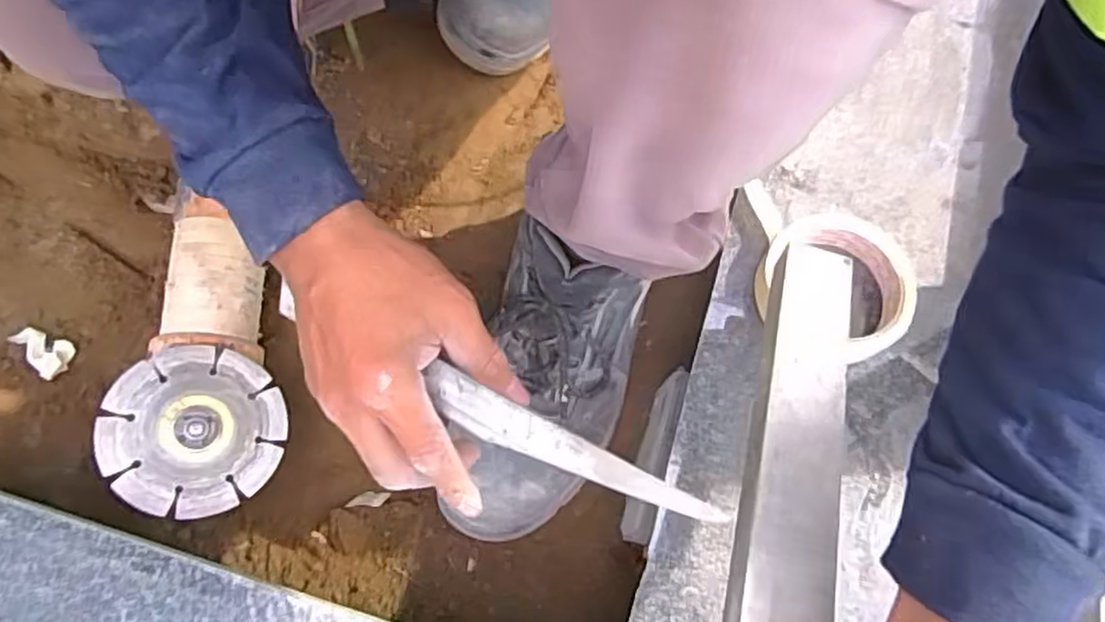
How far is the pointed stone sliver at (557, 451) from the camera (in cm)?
29.6
